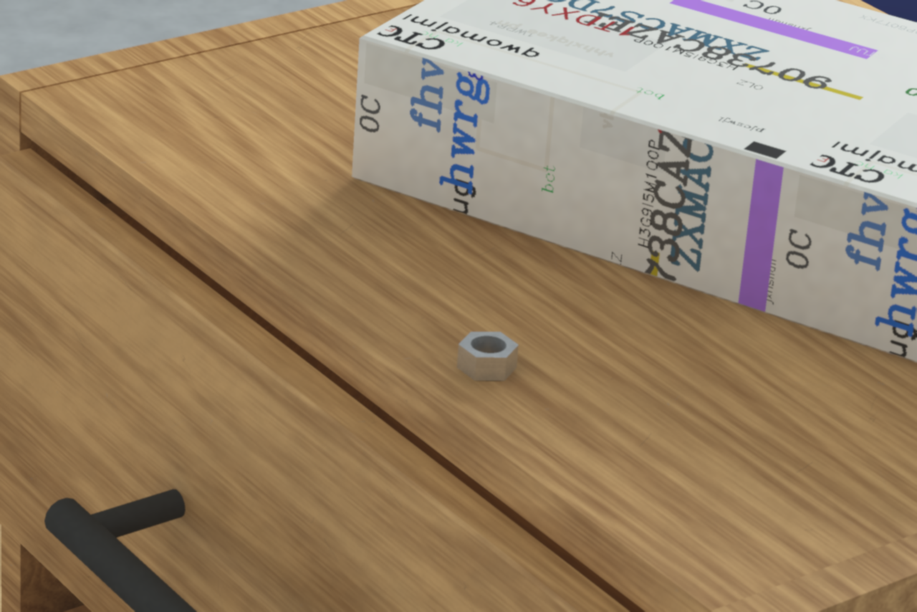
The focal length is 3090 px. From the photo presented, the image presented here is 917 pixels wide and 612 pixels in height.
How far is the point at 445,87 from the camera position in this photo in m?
0.818

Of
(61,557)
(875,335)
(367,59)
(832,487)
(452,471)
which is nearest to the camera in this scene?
(832,487)

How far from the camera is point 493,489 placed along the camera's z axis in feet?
2.393

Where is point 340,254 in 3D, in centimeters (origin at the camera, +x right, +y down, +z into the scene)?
(-3.1, -1.3, 80.7)

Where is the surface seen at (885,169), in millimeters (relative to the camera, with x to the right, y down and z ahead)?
(107, -34, 774)

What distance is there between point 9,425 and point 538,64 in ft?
0.677

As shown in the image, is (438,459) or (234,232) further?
(438,459)

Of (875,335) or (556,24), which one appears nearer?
(875,335)

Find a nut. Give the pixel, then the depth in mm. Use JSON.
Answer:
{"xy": [487, 356], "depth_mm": 750}

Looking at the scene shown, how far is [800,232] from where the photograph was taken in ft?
2.551

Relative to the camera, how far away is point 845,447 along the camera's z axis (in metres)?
0.736

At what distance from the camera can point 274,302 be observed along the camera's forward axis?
0.793 meters

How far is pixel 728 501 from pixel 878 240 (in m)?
0.093

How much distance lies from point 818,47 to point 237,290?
0.565ft

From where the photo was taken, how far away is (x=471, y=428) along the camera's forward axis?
28.83 inches

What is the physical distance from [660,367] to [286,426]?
9.6 cm

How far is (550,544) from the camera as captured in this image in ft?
3.093

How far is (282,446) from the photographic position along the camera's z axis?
78.2 cm
